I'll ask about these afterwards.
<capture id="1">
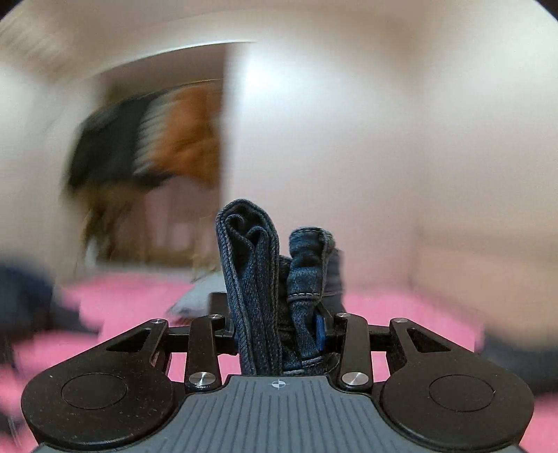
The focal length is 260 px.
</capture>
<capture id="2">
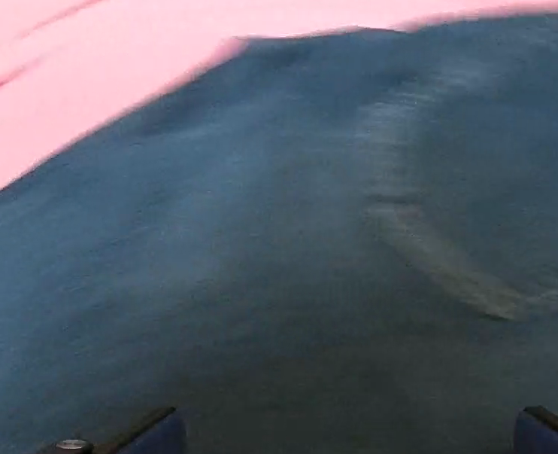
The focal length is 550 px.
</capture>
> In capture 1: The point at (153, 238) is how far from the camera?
The depth is 5.8 feet.
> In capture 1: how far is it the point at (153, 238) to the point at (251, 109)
My estimate is 3.7 feet.
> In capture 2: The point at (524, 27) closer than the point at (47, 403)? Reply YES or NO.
NO
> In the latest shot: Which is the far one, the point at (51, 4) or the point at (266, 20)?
My answer is the point at (51, 4).
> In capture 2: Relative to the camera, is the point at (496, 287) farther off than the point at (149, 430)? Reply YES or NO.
YES
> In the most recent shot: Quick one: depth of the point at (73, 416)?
About 0.6 feet.
